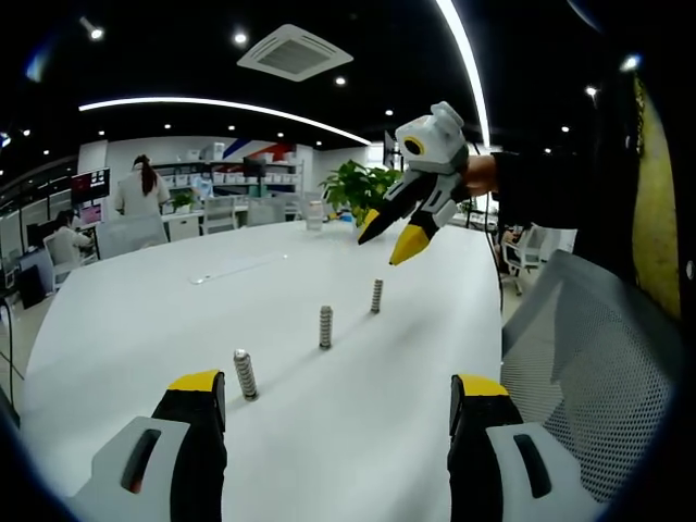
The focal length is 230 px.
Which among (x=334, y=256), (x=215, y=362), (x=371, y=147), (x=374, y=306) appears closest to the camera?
(x=215, y=362)

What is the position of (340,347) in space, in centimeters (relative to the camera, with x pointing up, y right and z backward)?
(-9.9, -0.4, -28.6)

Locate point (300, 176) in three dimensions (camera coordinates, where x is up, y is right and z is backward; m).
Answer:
(2.745, -1.275, -6.295)

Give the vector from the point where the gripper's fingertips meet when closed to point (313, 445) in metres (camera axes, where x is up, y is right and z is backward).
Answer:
(-0.086, -0.029, -0.034)

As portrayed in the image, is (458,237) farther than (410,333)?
Yes

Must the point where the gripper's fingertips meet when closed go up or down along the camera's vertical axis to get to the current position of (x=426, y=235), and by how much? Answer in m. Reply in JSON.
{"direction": "up", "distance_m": 0.098}

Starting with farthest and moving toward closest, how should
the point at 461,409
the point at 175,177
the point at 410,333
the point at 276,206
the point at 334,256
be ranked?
1. the point at 175,177
2. the point at 276,206
3. the point at 334,256
4. the point at 410,333
5. the point at 461,409

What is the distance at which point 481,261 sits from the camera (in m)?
0.746

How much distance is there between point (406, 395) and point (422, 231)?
17.8 centimetres

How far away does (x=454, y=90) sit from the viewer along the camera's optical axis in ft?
8.867

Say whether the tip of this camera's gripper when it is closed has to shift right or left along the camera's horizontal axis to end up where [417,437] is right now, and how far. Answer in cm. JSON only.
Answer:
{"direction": "right", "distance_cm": 6.0}

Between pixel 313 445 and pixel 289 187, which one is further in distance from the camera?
pixel 289 187

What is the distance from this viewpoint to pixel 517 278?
9.577 ft

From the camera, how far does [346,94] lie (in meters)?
3.427

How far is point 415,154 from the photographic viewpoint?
24.5cm

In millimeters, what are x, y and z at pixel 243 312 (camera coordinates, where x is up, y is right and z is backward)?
(-70, -167, -350)

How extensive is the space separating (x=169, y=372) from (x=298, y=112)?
542.2cm

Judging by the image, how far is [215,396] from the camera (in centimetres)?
7.9

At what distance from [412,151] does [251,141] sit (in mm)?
6496

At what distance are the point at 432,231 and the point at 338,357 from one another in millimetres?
186

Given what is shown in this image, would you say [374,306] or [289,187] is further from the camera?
[289,187]

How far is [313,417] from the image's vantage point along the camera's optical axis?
0.180 m

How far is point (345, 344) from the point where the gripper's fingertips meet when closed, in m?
0.182

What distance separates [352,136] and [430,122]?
6.316m

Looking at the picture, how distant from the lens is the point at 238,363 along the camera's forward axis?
0.173 m

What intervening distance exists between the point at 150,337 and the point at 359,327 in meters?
0.324

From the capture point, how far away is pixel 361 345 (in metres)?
0.291
